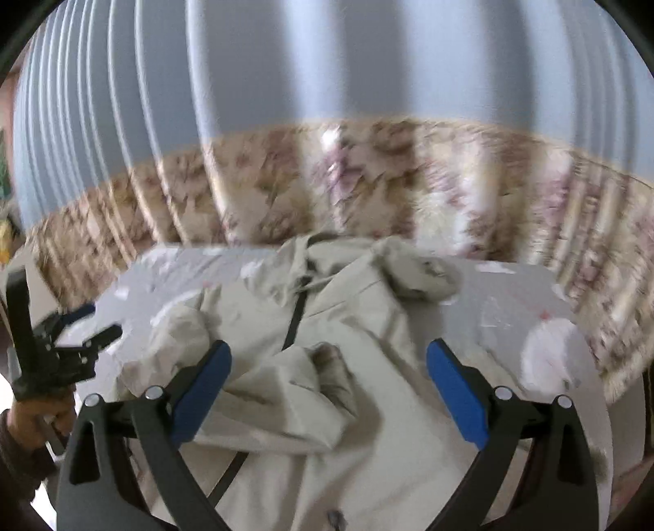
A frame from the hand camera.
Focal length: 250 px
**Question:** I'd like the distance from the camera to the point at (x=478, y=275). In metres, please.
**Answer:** 0.371 metres

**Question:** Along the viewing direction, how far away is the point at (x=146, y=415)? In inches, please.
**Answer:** 2.0 inches

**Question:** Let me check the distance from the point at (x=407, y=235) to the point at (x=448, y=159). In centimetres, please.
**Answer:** 21.4 centimetres

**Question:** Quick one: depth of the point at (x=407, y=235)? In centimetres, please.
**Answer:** 56.3 centimetres

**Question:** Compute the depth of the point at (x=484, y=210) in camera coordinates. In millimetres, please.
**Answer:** 384 millimetres

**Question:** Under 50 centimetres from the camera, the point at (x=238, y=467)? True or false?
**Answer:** true

